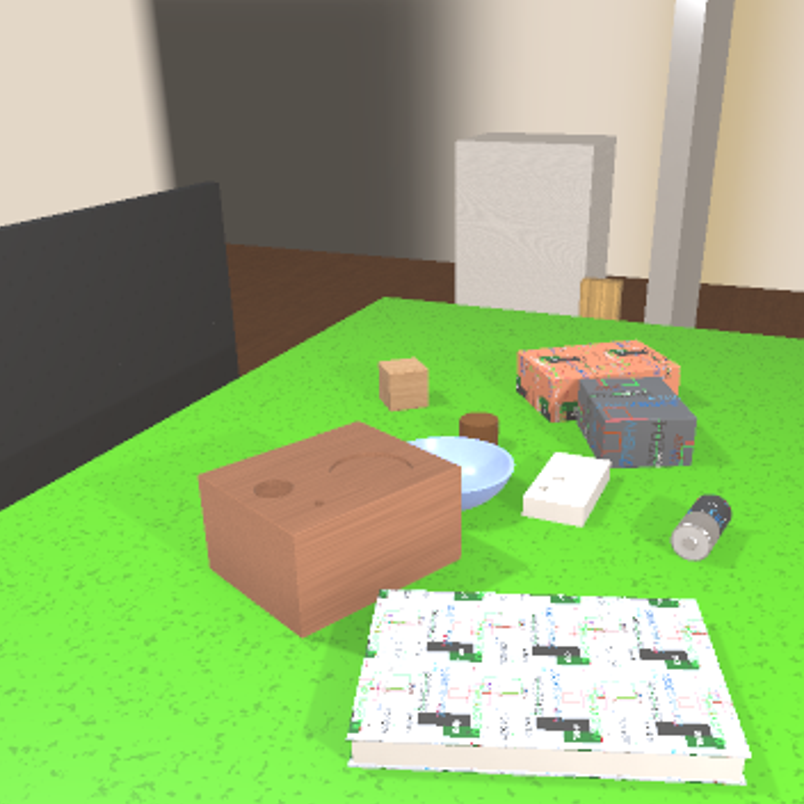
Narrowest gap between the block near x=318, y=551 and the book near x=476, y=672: 1.1 cm
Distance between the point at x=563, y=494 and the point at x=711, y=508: 10.0 cm
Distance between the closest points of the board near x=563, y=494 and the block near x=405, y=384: 16.8 cm
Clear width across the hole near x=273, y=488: 2.4 cm
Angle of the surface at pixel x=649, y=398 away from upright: 90°
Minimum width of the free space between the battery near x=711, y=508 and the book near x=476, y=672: 6.7 cm
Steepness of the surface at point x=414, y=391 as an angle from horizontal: 90°
